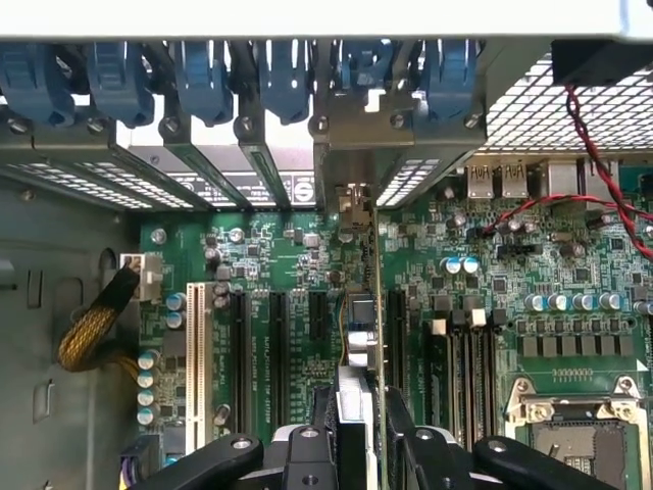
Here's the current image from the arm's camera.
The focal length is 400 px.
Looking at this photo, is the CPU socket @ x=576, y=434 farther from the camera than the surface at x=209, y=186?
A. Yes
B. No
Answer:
A
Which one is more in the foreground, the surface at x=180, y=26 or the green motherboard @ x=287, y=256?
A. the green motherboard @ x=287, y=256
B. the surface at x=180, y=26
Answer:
B
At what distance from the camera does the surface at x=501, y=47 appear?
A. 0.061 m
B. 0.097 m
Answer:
B
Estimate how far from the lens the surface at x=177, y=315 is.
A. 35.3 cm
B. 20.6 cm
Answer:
B
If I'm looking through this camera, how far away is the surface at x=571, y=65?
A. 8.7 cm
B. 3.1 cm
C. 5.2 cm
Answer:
A
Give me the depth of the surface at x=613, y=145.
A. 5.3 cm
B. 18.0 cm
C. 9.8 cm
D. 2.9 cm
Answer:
B
